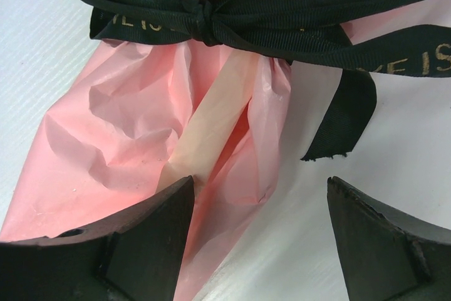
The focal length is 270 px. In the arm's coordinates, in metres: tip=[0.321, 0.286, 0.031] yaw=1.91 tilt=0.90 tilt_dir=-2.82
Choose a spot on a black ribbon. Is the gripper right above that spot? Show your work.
Black ribbon: at (290, 31)
Going straight down, the gripper lands at: (259, 181)
Offset right in the image ~ 0.013 m
Offset up in the image ~ 0.066 m
Image right, in the arm's axes = (cos(yaw), sin(yaw)) = (cos(1.91), sin(1.91)) = (-0.333, 0.943)
Image up, in the arm's axes = (-sin(yaw), cos(yaw)) = (-0.943, -0.333)
Move = offset right * image right + offset up * image up = 0.013 * (-0.333, 0.943) + 0.066 * (-0.943, -0.333) = (-0.067, -0.010) m
New position = tip + move = (0.321, 0.286) + (-0.067, -0.010) = (0.254, 0.276) m
Distance to move = sqrt((-0.067)**2 + (-0.010)**2) = 0.068 m
Lined up (within 0.02 m)? 0.068 >= 0.02, so no
